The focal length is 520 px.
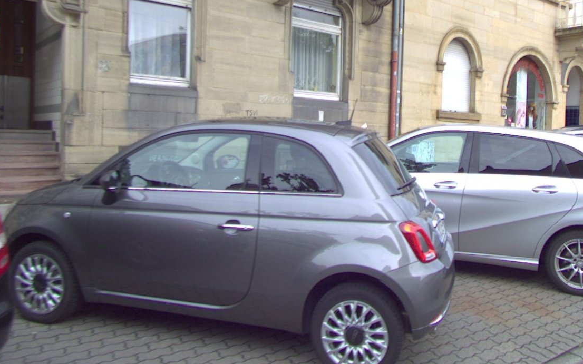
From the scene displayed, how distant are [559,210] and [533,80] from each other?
1377cm

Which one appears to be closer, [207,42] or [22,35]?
[207,42]

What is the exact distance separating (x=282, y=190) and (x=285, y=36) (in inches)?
275

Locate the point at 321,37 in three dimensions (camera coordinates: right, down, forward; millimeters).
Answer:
(671, -3058, 11313)

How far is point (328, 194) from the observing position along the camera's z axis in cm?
326

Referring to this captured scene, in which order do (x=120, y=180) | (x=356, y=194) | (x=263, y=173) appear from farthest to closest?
(x=120, y=180), (x=263, y=173), (x=356, y=194)

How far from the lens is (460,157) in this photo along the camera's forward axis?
5.40 meters

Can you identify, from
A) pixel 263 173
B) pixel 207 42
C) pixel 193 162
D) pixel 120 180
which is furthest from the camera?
pixel 207 42

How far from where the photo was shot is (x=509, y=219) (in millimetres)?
5034

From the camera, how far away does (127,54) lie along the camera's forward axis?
26.9 ft

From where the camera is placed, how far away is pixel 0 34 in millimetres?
9760

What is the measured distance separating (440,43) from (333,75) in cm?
308

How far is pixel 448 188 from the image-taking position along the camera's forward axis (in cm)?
527

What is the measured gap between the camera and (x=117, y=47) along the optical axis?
8113mm

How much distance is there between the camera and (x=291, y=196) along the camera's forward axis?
10.8ft

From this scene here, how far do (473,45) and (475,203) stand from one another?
9.26m

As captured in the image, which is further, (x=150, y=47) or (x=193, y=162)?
(x=150, y=47)

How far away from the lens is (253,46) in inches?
371

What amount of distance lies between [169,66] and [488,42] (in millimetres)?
8747

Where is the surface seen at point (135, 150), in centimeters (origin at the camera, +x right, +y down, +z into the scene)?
(-108, -21, 374)

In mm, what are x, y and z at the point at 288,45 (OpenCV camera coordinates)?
(-63, -2499, 9867)

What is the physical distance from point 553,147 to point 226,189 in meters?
3.49

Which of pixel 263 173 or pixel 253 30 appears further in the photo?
pixel 253 30
